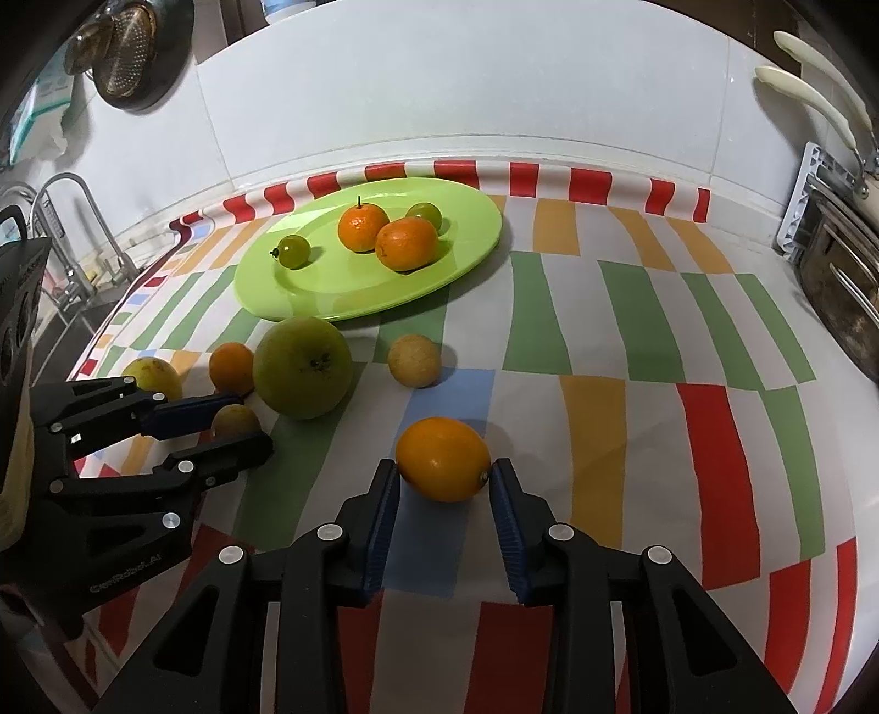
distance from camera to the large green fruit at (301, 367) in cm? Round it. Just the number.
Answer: 13
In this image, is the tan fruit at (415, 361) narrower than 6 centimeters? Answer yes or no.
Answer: Yes
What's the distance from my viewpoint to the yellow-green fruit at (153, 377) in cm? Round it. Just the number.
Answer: 14
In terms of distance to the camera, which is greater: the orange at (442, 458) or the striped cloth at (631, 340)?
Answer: striped cloth
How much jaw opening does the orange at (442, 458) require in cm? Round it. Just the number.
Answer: 3
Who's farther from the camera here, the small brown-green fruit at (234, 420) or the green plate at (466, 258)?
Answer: green plate
